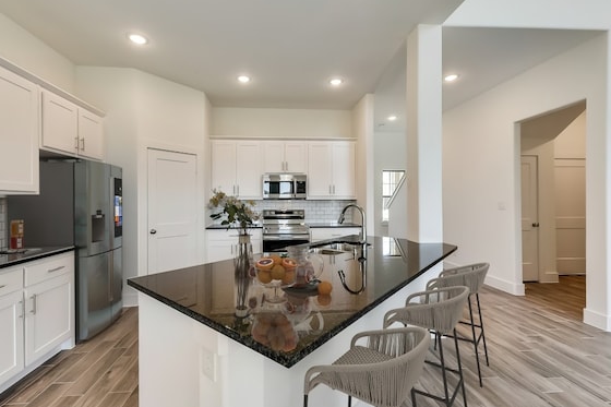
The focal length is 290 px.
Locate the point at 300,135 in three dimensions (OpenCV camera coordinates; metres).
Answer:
(-0.11, -1.19, 5.03)

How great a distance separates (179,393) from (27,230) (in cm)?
229

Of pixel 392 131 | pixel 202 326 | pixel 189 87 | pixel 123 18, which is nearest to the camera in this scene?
pixel 202 326

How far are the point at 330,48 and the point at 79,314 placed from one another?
3560 mm

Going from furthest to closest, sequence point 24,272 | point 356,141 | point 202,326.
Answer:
point 356,141 > point 24,272 > point 202,326

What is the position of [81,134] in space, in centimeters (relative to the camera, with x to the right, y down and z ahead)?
(-232, -71, 282)

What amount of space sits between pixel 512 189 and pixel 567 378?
8.29ft

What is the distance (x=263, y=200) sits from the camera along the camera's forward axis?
189 inches

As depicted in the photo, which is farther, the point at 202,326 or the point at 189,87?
the point at 189,87

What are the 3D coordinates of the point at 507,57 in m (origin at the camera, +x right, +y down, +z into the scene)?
(2.34, -1.71, 3.51)

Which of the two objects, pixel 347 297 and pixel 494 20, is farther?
pixel 494 20

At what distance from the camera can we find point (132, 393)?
74.1 inches

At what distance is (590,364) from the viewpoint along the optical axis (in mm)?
2425

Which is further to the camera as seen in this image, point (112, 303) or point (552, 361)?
point (112, 303)

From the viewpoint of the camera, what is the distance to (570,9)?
300cm

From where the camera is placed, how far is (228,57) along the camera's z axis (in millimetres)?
3158

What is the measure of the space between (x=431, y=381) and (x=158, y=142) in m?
3.77

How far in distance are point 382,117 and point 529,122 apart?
217cm

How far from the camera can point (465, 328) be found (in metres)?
3.03

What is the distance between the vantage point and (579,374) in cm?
228

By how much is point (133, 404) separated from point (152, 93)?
3.33m

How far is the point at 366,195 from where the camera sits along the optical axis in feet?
14.7

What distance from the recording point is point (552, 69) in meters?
3.53
